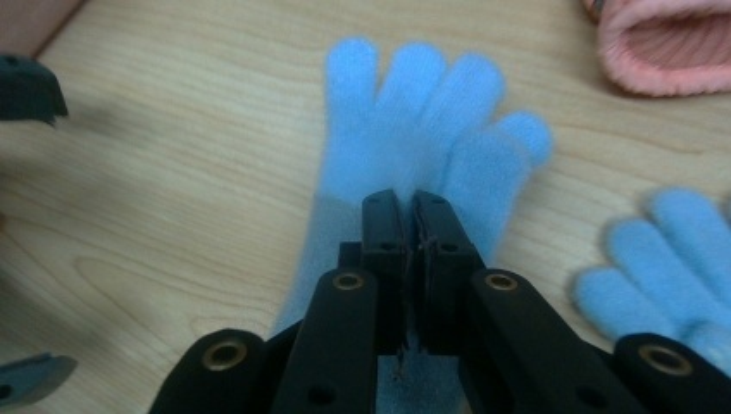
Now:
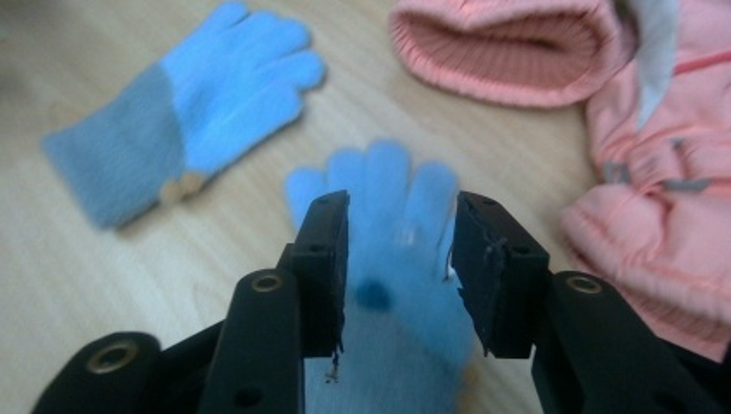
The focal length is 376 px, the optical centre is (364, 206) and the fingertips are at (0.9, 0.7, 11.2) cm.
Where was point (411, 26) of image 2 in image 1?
[631, 36]
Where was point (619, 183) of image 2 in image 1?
out of view
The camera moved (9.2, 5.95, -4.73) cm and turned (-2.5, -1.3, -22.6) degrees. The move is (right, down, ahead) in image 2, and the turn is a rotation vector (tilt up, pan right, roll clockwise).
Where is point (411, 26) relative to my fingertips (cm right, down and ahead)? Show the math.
In image 1: (631, 36)
Lens distortion: small
With the camera's turn undone = (631, 36) rotated by (2.5, 1.3, 22.6) degrees = (698, 135)
Shift in x = 698 - 411 = 287 px
Pixels from centre = 698 - 364 = 334 px
Depth = (focal length × move right - pixels from centre × move ahead) / shift = (376 × 9.2 - 334 × (-4.73)) / 287 = (3459.2 - (-1579.82)) / 287 = 5039.02 / 287 = 17.6 cm
Right of the camera = (x - centre x) × depth / focal length = (411 - 364) × 17.6 / 376 = 2.2 cm
Down from the camera = (y - centre y) × depth / focal length = (26 - 206) × 17.6 / 376 = -8.4 cm
From the fingertips = (right, down, depth) - fingertips = (2.2, -8.4, 17.6) - (0.9, 0.7, 11.2) = (1.3, -9.1, 6.4) cm
Is that point where the fingertips would close? no
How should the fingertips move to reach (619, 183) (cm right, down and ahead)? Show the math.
In image 1: out of view, so can't triangulate
Depth by eye ≈ 14.1 cm
Right of the camera = (x - centre x) × depth / focal length = (619 - 364) × 14.1 / 376 = 9.6 cm
Down from the camera = (y - centre y) × depth / focal length = (183 - 206) × 14.1 / 376 = -0.9 cm
From the fingertips = (right, down, depth) - fingertips = (9.6, -0.9, 14.1) - (0.9, 0.7, 11.2) = (8.7, -1.6, 2.9) cm
Is that point where the fingertips would close? no
